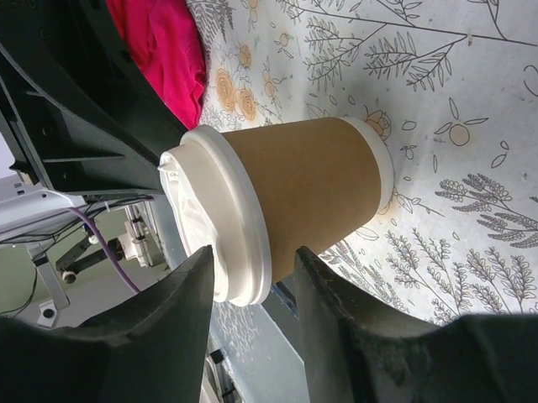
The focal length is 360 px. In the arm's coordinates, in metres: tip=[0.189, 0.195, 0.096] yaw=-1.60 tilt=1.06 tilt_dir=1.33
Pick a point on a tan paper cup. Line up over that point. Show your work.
Tan paper cup: at (275, 188)
Going straight down, the gripper lands at: (253, 250)
Offset right in the image ~ -0.012 m, after correcting for the viewing angle (in raw pixels, the point is right of the landing spot)
Offset up in the image ~ 0.017 m
Image right, in the arm's axes = (cos(yaw), sin(yaw)) = (cos(-1.60), sin(-1.60)) = (-0.029, -1.000)
Image up, in the arm's axes = (-sin(yaw), cos(yaw)) = (1.000, -0.029)
Move = offset right * image right + offset up * image up = -0.012 * (-0.029, -1.000) + 0.017 * (1.000, -0.029) = (0.017, 0.012) m
Goal = tip + move = (0.189, 0.195) + (0.017, 0.012) = (0.206, 0.207) m
Length of the move = sqrt(0.017**2 + 0.012**2) = 0.021 m
Already lined up (within 0.02 m)? 0.021 >= 0.02, so no
